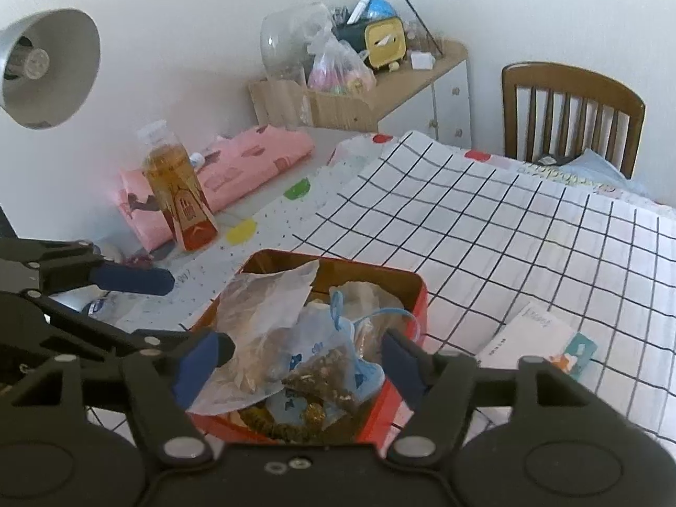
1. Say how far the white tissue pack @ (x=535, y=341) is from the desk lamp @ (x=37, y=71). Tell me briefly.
~22.6 inches
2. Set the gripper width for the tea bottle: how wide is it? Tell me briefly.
2.6 inches or so.
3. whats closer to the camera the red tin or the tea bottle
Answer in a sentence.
The red tin is closer.
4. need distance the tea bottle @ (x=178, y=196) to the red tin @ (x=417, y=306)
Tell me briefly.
Approximately 13.7 inches.
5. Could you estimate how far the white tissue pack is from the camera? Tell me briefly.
Roughly 11.3 inches from the viewpoint.
